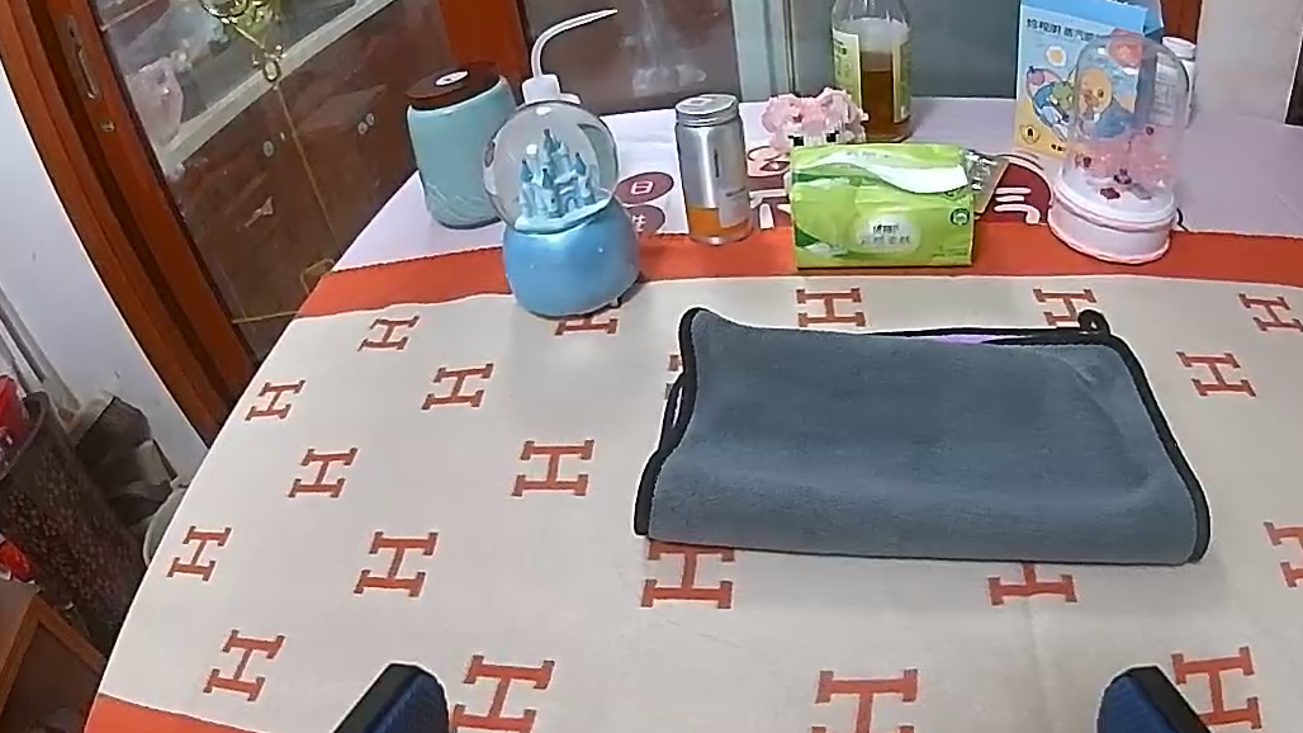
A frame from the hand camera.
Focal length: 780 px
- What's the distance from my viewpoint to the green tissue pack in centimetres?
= 53.0
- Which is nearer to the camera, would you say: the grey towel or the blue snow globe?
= grey towel
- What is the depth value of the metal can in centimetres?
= 54.5
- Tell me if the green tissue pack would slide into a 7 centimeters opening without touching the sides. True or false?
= False.
